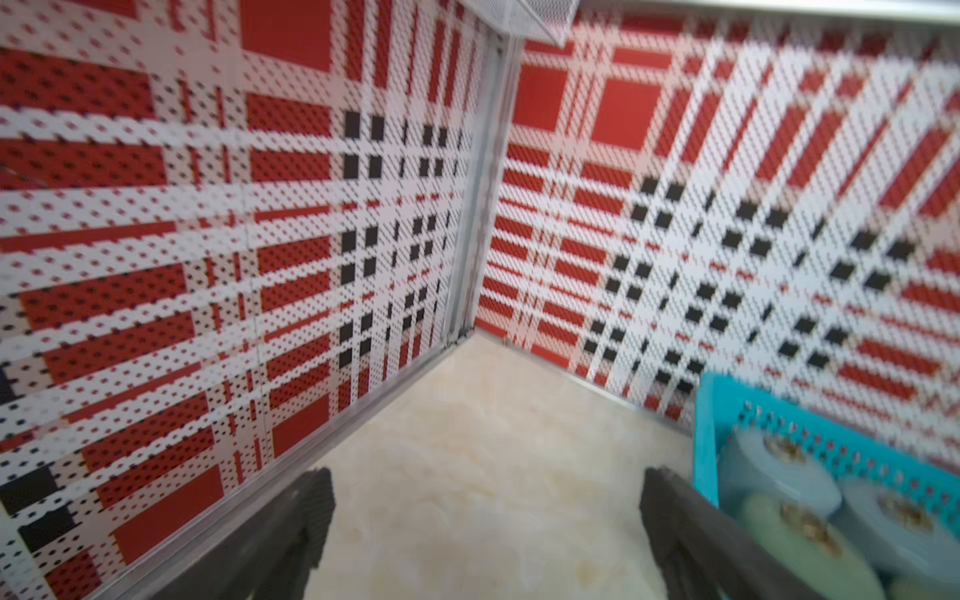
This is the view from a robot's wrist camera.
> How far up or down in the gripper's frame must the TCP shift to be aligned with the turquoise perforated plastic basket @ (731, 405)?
18.7 cm down
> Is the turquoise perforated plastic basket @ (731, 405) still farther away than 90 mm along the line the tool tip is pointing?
yes
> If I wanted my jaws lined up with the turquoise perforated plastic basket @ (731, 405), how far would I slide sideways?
28.1 cm right
